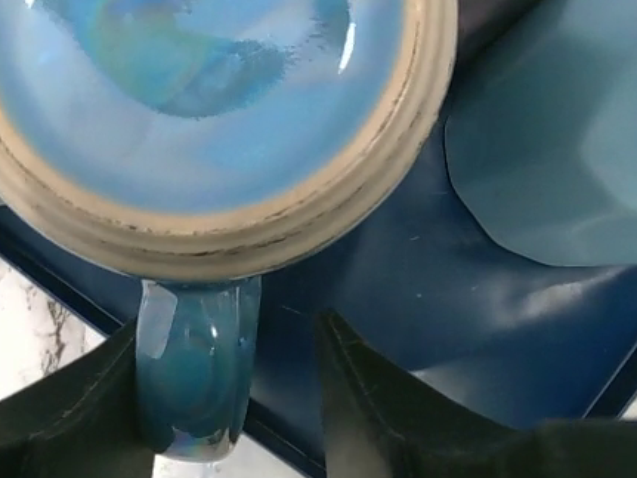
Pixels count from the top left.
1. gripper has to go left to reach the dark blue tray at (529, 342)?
No
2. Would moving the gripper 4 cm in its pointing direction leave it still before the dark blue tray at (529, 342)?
No
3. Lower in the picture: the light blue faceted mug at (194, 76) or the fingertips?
The fingertips.
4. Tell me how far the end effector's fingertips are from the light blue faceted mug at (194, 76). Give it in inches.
About 3.1 in.
